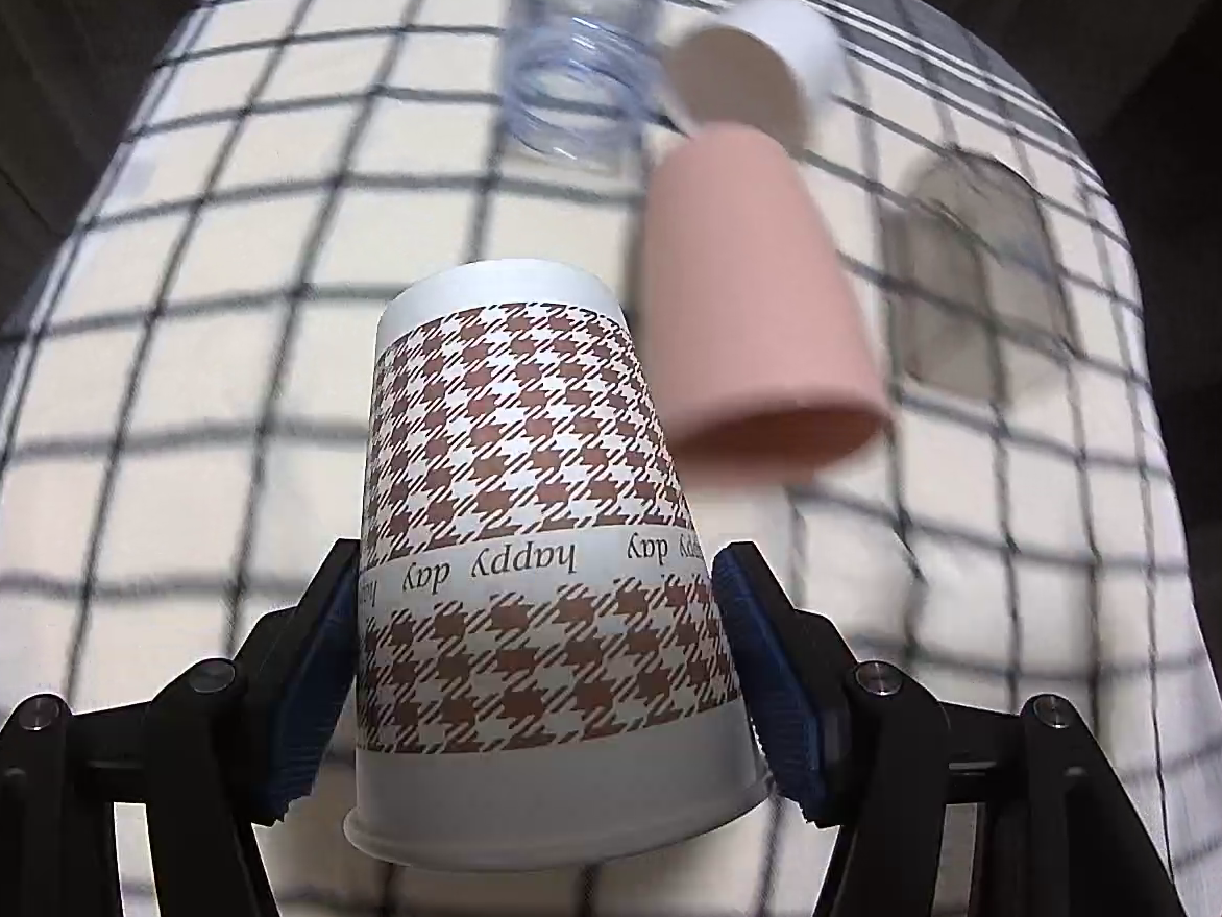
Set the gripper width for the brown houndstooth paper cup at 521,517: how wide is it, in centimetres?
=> 5.4 cm
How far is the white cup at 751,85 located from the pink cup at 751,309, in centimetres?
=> 12.0 cm
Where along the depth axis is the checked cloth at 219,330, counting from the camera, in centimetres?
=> 21.3 cm
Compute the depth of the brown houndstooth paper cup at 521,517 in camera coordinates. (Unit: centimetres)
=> 8.6 cm
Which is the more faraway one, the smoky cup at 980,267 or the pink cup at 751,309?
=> the smoky cup
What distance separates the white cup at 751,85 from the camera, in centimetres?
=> 22.1 cm
